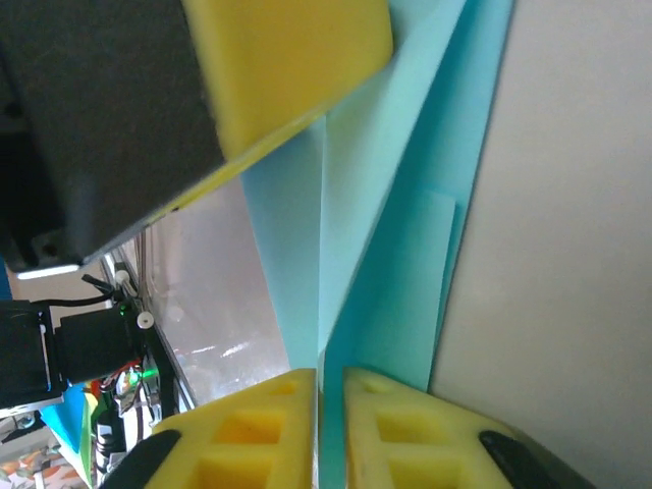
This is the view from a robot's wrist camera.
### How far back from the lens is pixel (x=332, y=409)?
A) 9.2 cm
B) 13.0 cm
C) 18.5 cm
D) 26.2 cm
A

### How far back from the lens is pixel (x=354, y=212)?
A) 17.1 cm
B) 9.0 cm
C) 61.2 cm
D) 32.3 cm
B

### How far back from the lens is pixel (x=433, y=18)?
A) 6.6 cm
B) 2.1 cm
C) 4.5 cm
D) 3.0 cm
A

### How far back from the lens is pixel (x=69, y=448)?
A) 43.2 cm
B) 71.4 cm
B

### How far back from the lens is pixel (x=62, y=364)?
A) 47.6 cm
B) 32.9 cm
B

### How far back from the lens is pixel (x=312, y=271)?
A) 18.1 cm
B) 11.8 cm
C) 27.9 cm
B

